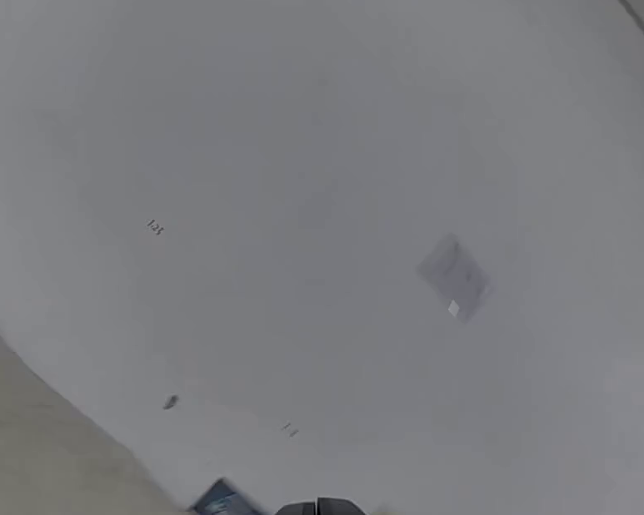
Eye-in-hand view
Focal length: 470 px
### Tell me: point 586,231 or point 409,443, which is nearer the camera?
point 409,443

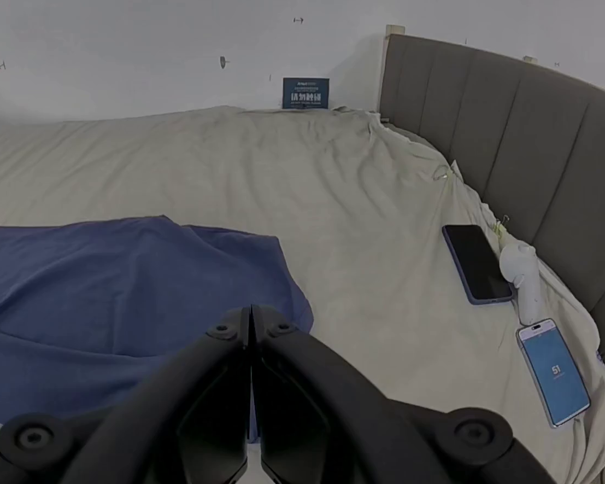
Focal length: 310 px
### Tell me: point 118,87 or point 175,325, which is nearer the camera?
point 175,325

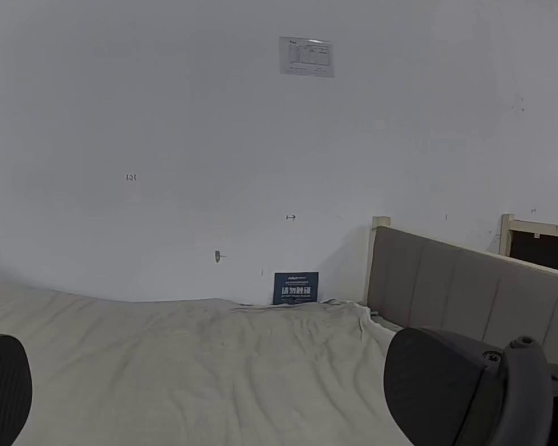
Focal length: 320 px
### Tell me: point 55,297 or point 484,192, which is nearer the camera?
point 55,297

